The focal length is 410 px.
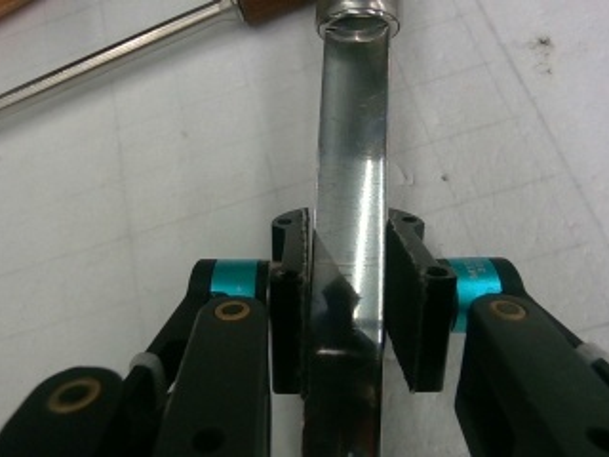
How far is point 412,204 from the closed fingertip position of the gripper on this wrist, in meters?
0.03

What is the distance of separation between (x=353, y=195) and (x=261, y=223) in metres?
0.04

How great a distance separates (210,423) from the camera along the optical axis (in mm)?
45

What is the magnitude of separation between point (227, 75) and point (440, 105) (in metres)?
0.07

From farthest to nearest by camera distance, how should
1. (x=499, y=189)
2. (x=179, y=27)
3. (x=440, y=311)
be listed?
(x=179, y=27)
(x=499, y=189)
(x=440, y=311)

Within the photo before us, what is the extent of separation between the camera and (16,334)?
12.4 centimetres

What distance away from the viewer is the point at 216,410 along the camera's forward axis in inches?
1.86

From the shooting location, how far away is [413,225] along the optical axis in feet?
0.29

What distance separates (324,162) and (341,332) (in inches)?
1.37

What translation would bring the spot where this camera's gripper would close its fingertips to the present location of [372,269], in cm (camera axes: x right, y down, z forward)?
(0.6, 0.0, -2.9)

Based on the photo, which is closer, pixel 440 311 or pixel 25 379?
pixel 440 311

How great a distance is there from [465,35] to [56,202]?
143 mm

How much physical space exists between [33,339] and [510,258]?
0.455 ft

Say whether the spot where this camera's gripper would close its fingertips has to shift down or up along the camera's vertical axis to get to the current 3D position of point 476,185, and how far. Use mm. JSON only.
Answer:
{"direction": "up", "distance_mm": 20}

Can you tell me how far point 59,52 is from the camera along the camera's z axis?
15.6 centimetres

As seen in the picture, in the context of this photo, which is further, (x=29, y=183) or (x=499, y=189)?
(x=29, y=183)

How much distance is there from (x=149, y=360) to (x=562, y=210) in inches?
4.14

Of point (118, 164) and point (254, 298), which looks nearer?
point (254, 298)

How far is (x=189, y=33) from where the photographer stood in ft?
0.46

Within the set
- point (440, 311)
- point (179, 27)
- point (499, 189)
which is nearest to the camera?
point (440, 311)

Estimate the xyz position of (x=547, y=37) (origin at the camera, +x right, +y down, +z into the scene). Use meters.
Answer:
(0.073, -0.057, 0.124)

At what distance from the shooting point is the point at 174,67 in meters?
0.14

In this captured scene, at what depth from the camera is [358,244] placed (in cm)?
8.5

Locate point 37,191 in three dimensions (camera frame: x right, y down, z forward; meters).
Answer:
(-0.091, -0.013, 0.138)

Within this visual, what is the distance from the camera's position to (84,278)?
4.96 inches

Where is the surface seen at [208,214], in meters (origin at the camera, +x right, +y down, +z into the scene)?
(-0.029, -0.004, 0.125)

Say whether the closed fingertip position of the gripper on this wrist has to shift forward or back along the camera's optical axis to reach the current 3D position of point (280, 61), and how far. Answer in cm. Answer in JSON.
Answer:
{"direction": "forward", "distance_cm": 2.5}
